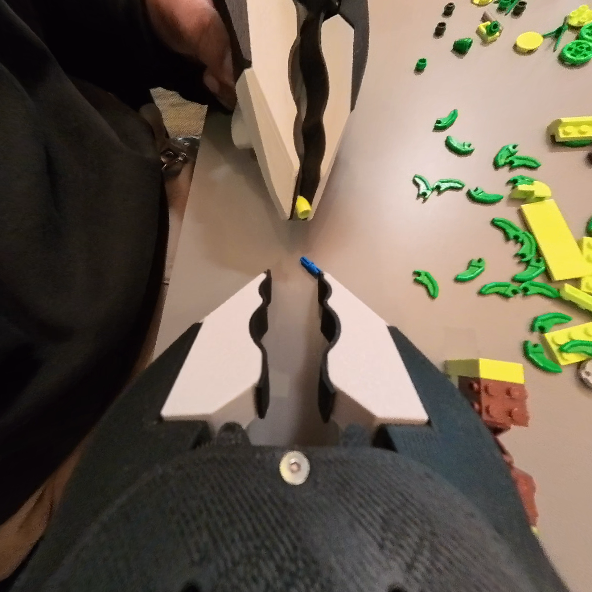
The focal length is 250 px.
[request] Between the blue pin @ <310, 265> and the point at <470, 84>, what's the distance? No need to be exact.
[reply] ~177 mm
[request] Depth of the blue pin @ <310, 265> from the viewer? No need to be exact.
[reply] It's roughly 156 mm from the lens.
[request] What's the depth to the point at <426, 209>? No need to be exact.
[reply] Roughly 159 mm from the viewpoint.
